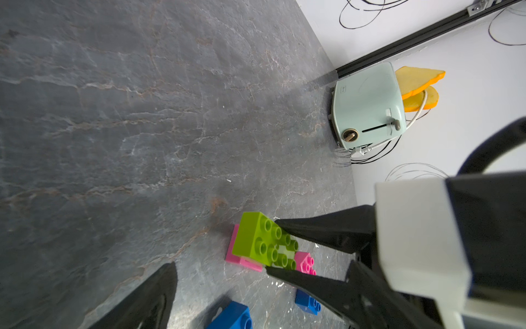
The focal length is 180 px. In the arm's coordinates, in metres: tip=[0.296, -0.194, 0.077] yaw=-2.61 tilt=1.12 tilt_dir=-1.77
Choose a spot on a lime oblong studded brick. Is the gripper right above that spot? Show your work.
Lime oblong studded brick: at (260, 239)
Going straight down, the gripper lands at: (184, 256)
Gap right in the picture ≈ 0.034 m
Gap up in the picture ≈ 0.010 m
Picture right, in the arm's axes = (cos(yaw), sin(yaw)) = (cos(-2.61), sin(-2.61)) = (-0.862, -0.507)
Picture up, in the arm's axes = (-sin(yaw), cos(yaw)) = (0.507, -0.862)
Move = gap right × picture right + gap up × picture up = 0.034 × (-0.862, -0.507) + 0.010 × (0.507, -0.862) = (-0.024, -0.026) m
Goal = tip + move = (0.296, -0.194) + (-0.024, -0.026) = (0.272, -0.220) m
Distance to move = √((-0.024)² + (-0.026)²) = 0.035 m
Lined up (within 0.02 m)? 0.035 ≥ 0.02, so no
